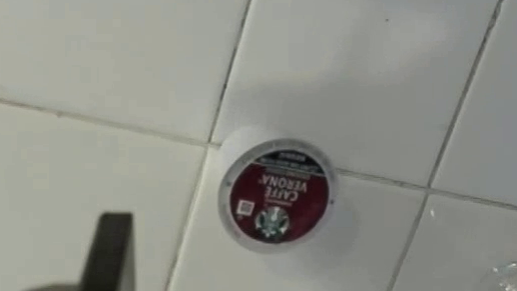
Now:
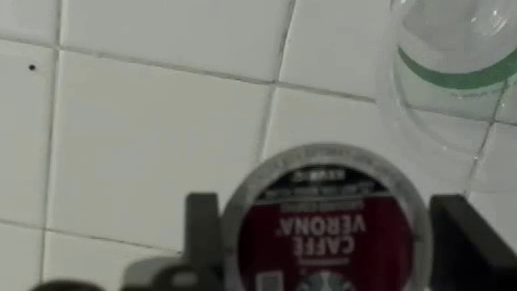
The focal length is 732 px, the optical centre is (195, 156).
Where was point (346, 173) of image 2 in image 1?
moved
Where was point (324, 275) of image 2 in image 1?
moved
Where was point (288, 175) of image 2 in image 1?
moved
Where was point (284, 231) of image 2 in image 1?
moved
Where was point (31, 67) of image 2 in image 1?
out of view
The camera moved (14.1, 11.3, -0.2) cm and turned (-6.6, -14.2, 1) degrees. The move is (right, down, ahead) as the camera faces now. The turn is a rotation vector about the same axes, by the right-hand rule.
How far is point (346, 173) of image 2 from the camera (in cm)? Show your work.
In image 1: it moved, so can't triangulate
Estimated depth ~ 17.0 cm
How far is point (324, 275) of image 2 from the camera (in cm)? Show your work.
In image 1: it moved, so can't triangulate
Estimated depth ~ 17.1 cm
